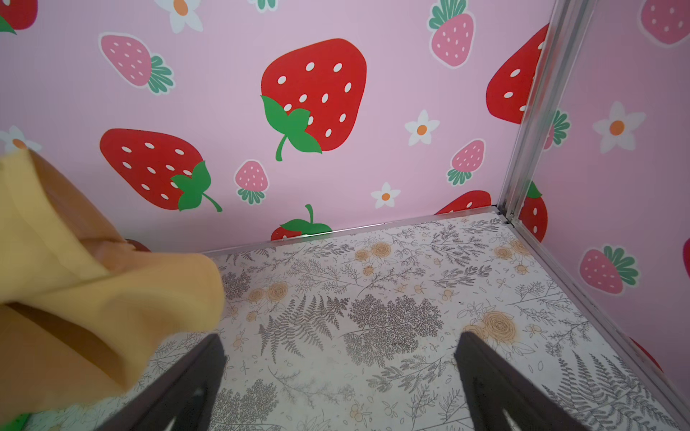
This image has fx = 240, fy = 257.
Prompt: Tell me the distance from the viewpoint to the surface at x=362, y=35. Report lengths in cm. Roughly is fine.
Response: 37

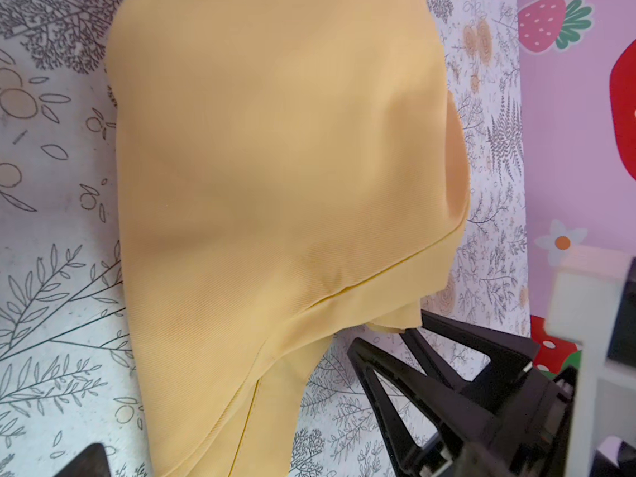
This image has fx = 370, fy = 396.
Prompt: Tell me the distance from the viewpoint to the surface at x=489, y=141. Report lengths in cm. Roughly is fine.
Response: 43

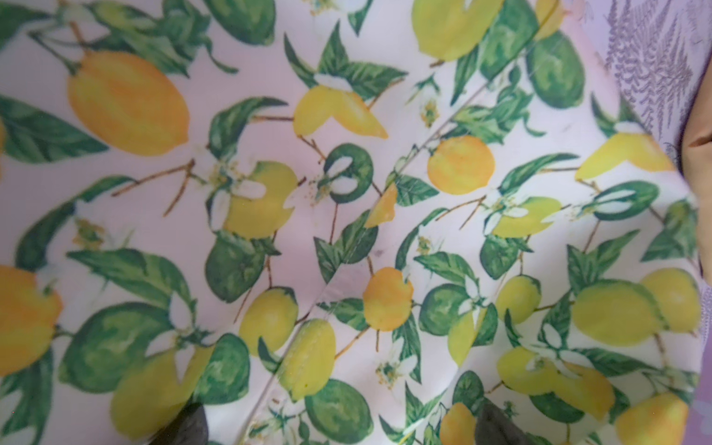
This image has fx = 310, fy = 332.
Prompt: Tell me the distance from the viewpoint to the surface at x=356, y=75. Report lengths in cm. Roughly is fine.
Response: 10

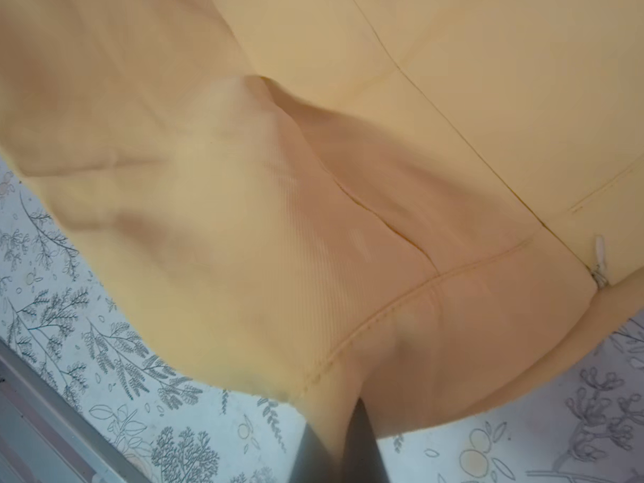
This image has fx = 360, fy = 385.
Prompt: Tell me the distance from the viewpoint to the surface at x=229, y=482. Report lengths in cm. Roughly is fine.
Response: 22

